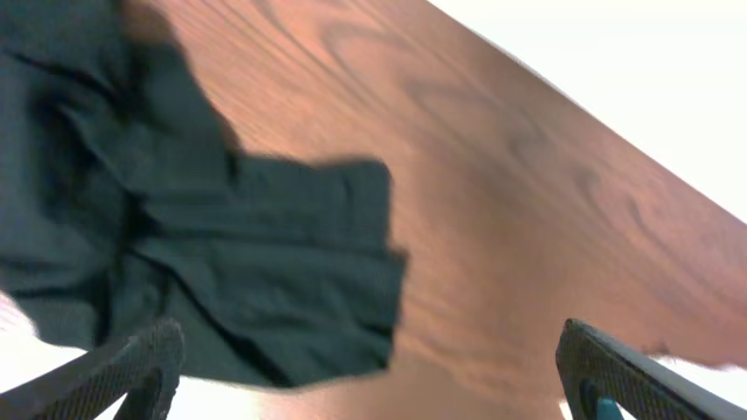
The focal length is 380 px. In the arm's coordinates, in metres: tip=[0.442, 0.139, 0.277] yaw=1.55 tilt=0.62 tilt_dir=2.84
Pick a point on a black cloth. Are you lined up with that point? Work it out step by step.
Black cloth: pixel (161, 226)
Where the gripper would land if lowered straight down: (312, 290)
Gap right in the picture ≈ -0.140 m
Gap up in the picture ≈ 0.058 m
Picture right, in the arm's axes = (cos(yaw), sin(yaw)) = (cos(1.55), sin(1.55)) = (0.021, 1.000)
Picture up, in the arm's axes = (-sin(yaw), cos(yaw)) = (-1.000, 0.021)
Move = gap right * picture right + gap up * picture up = -0.140 * (0.021, 1.000) + 0.058 * (-1.000, 0.021) = (-0.061, -0.139) m
New position = tip + move = (0.442, 0.139) + (-0.061, -0.139) = (0.381, 0.000) m
Distance to move = sqrt((-0.061)^2 + (-0.139)^2) = 0.152 m
Lined up (within 0.02 m)? 0.152 >= 0.02, so no
